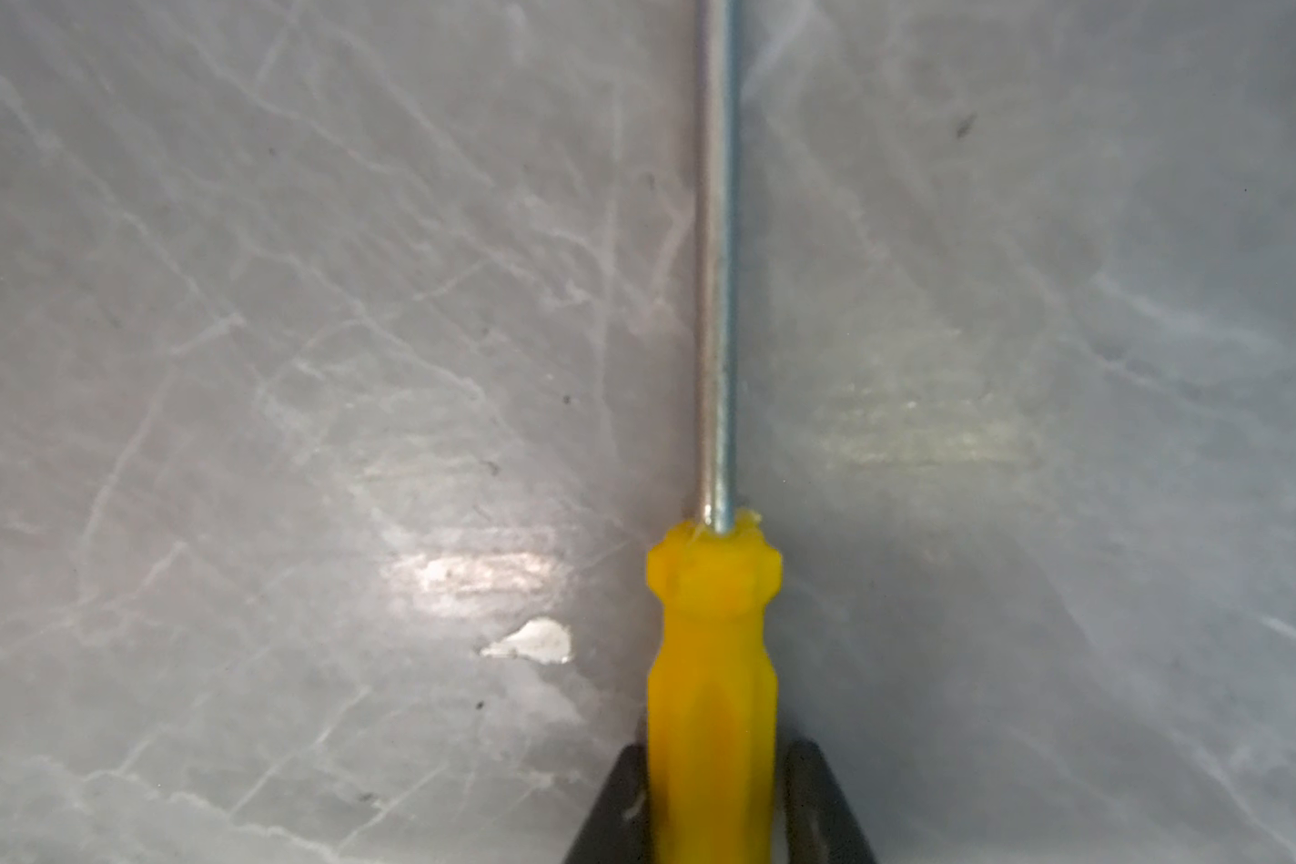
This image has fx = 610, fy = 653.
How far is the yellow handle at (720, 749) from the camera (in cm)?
8.2
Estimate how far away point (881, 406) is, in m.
0.084
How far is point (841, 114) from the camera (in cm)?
7.6
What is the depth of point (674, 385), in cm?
8.4
